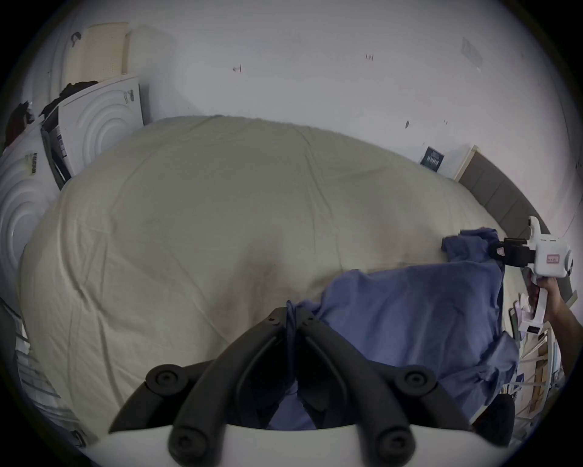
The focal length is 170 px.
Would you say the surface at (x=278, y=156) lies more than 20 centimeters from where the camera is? yes
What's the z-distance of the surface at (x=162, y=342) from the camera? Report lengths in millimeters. 129 millimeters
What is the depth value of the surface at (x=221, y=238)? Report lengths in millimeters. 232 millimeters
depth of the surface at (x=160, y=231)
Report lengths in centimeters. 21.7 centimeters
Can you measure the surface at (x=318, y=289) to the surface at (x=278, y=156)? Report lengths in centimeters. 37.7 centimeters
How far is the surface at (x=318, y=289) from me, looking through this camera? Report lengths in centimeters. 20.7 centimeters
